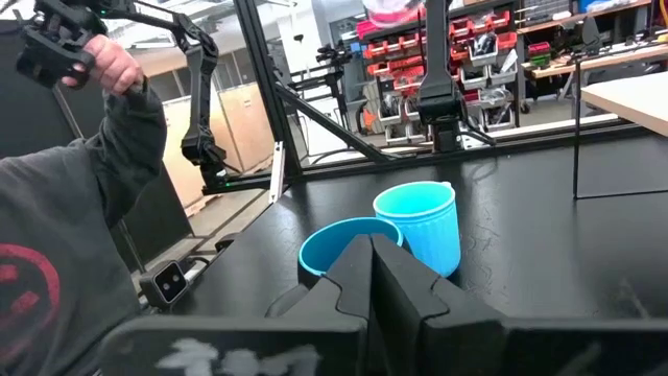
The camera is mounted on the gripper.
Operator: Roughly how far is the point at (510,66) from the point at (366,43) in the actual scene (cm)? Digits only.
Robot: 100.5
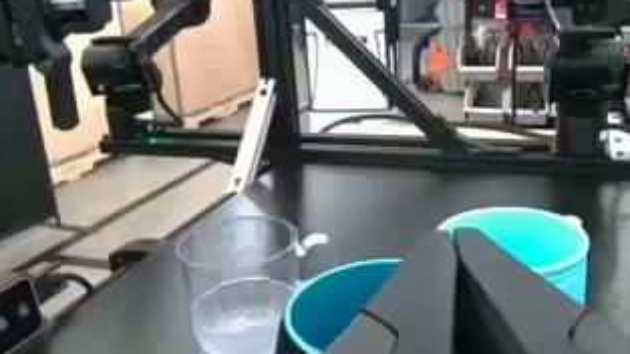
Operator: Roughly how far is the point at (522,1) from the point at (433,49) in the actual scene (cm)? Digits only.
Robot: 300.4
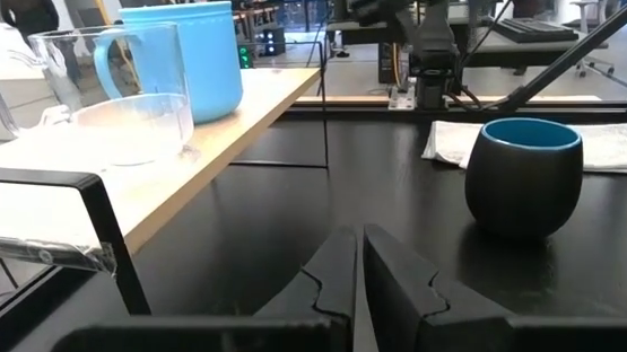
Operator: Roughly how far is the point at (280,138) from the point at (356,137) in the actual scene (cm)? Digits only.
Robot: 14.3
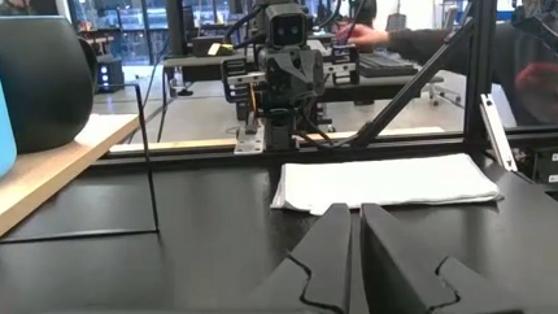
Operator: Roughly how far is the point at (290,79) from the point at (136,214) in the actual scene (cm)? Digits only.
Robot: 31.3
